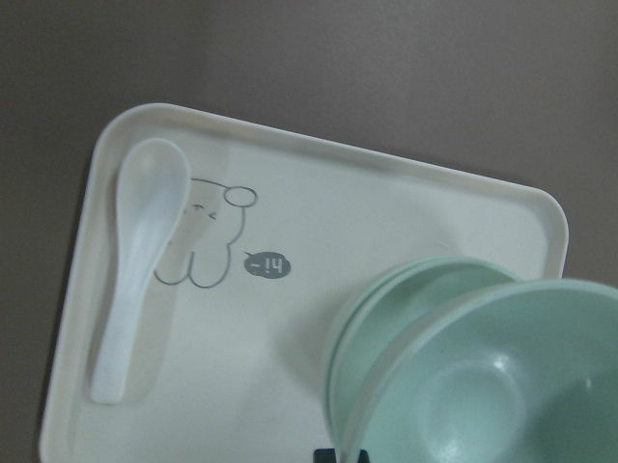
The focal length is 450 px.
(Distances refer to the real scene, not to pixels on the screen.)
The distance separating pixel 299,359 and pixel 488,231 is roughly 15 cm.
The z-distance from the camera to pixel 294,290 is 28 cm.
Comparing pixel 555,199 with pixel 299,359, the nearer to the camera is pixel 299,359.
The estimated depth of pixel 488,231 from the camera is 31 cm.
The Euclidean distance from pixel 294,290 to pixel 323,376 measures 6 cm.
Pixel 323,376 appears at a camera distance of 28 cm.
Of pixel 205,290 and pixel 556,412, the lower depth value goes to pixel 556,412.
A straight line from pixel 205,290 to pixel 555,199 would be 25 cm long.
